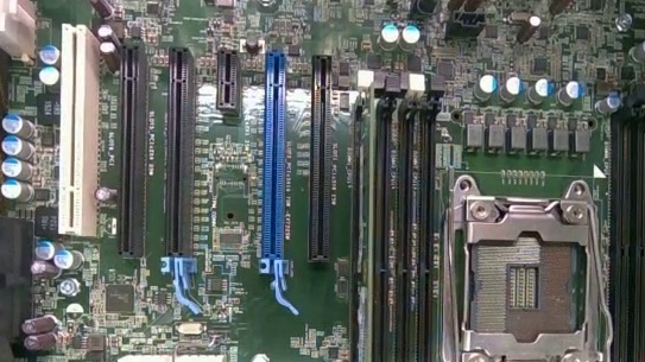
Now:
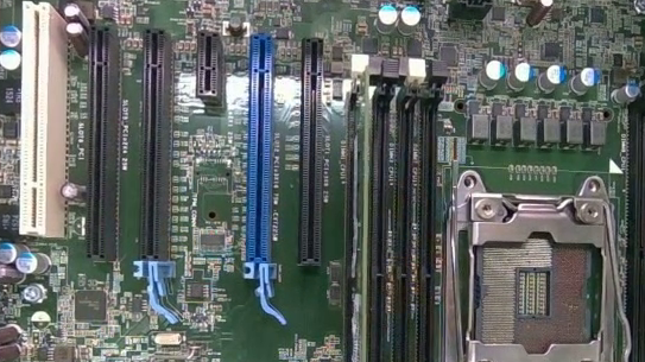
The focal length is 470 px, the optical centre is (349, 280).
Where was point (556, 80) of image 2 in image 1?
[544, 92]
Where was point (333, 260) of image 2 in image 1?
[340, 257]
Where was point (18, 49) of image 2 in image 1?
[57, 66]
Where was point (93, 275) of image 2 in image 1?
[122, 271]
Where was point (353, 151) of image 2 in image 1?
[359, 157]
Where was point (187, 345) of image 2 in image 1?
[207, 334]
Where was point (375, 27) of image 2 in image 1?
[379, 45]
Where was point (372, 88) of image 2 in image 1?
[376, 100]
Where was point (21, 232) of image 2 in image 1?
[60, 231]
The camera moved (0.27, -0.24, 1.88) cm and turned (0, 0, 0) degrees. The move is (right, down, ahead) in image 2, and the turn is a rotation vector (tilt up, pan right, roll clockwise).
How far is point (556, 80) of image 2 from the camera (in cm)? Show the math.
Match in image 1: (544, 92)
Lens distortion: small
Without the rotation = (544, 92) rotated by (0, 0, 0) degrees = (544, 92)
Shift in x = 544 − 556 = -12 px
Pixels from centre = 544 − 349 = 195 px
Depth = (focal length × move right − pixels from centre × move ahead) / shift = (470 × 0.27 − 195 × 1.88) / (-12) = (126.9 − 366.6) / (-12) = -239.7 / (-12) = 20.0 cm
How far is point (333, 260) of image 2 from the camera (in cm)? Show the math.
Match in image 1: (340, 257)
Lens distortion: small
Without the rotation = (340, 257) rotated by (0, 0, 0) degrees = (340, 257)
Shift in x = 340 − 333 = 7 px, too small to triangulate
Depth ≈ 19.4 cm
